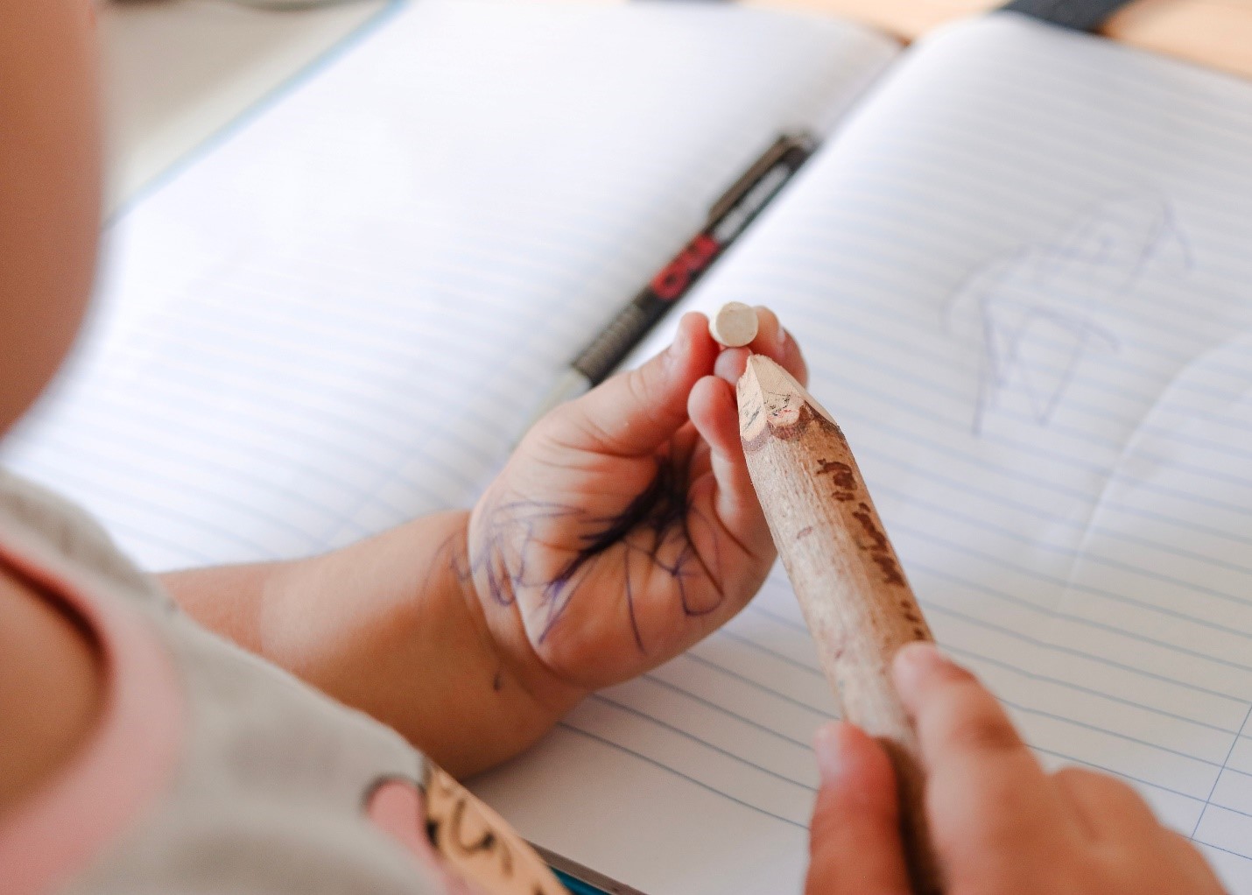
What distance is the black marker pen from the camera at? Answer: In this image, the depth of the black marker pen is roughly 37.9 cm.
